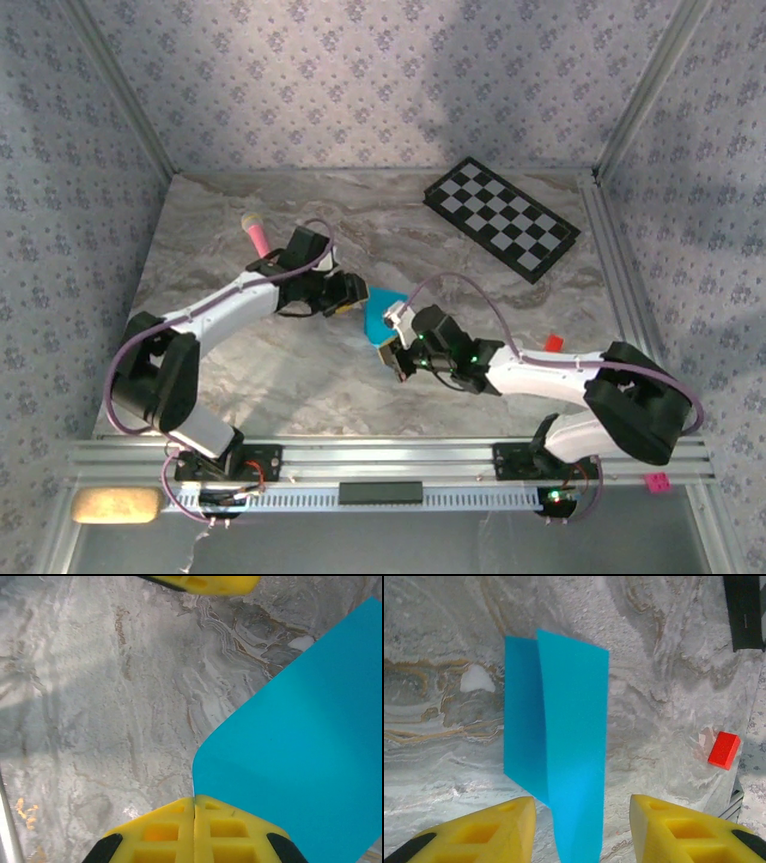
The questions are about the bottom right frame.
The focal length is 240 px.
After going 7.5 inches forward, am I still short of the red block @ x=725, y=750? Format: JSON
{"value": true}
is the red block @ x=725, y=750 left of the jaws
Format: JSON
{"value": false}
